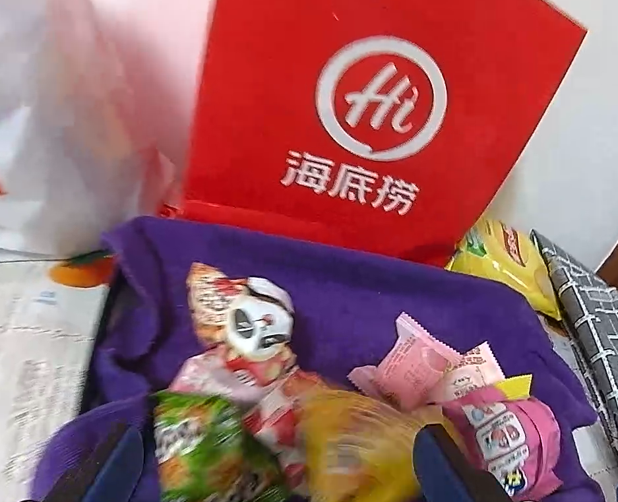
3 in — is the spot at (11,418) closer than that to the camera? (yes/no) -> no
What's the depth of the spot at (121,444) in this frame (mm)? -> about 85 mm
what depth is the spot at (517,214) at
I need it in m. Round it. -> about 0.48 m
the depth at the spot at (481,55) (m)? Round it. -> about 0.22 m
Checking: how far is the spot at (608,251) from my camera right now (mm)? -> about 563 mm
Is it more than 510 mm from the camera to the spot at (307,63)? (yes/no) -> no
